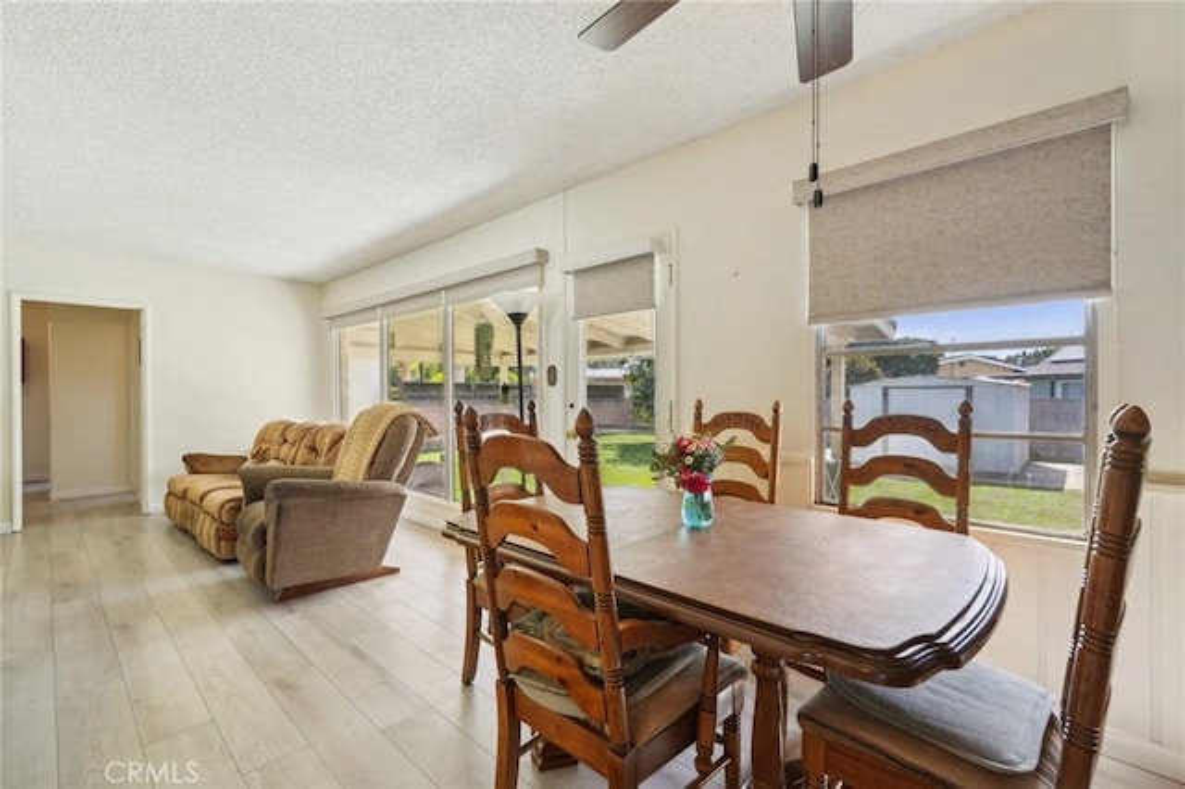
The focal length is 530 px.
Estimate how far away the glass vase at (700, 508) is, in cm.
167.2
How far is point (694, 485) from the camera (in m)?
1.638
